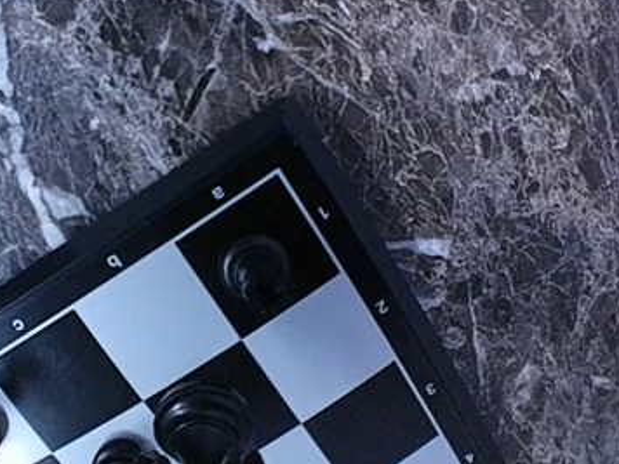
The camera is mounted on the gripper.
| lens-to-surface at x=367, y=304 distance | 0.163 metres |
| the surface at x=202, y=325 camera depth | 0.153 metres |
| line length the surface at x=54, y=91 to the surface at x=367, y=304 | 0.105 metres |
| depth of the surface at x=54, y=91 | 0.151 metres |
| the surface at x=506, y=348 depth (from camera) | 0.195 metres |
